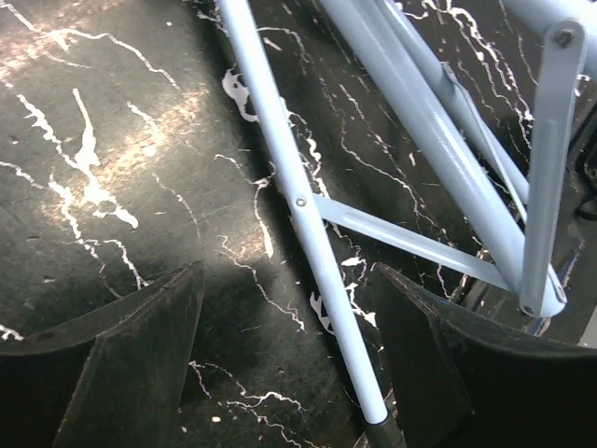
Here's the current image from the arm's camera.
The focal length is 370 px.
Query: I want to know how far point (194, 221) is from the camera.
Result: 7.0in
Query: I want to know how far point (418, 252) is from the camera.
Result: 8.1in
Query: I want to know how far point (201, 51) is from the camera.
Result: 7.2in
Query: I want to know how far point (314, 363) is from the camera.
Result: 8.0in
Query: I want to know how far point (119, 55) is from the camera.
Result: 6.6in
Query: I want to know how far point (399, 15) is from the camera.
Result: 8.3in
